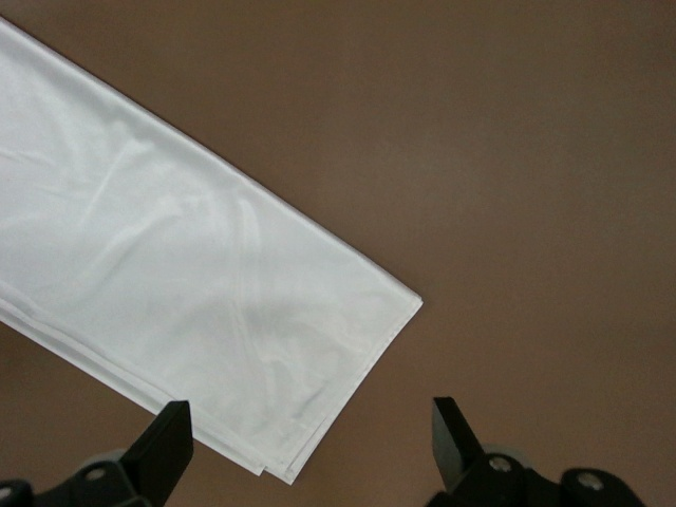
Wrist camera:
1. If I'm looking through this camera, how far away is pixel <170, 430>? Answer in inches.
5 in
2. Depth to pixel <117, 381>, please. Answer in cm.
58 cm
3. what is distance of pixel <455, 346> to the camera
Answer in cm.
58 cm
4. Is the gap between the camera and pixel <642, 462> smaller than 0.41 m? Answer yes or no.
no
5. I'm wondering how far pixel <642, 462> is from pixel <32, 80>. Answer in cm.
102 cm
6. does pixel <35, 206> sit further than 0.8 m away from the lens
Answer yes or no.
no
